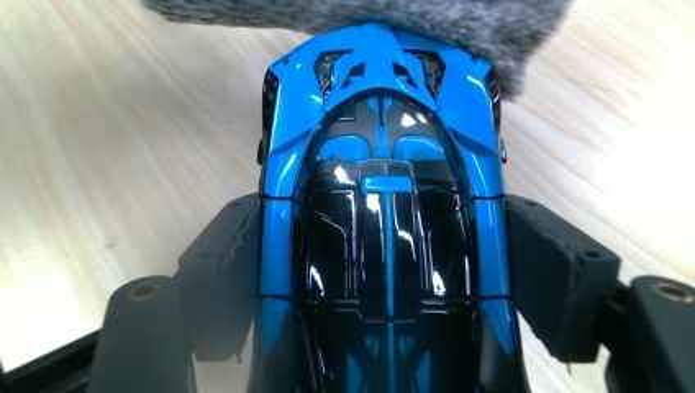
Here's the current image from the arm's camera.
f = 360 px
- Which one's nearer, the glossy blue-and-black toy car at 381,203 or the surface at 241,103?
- the glossy blue-and-black toy car at 381,203
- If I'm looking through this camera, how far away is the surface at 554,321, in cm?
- 6.7 cm
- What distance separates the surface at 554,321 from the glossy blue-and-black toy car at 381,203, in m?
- 0.040 m
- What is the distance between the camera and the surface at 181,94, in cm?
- 20.7 cm
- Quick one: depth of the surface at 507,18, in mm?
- 105 mm
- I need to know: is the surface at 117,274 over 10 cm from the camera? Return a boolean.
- true
